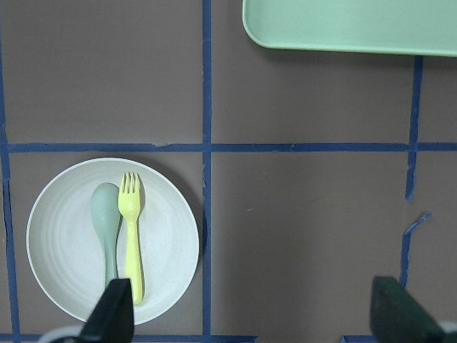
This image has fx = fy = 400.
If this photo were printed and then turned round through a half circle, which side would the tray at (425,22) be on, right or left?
left
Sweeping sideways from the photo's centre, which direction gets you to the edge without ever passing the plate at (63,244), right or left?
right
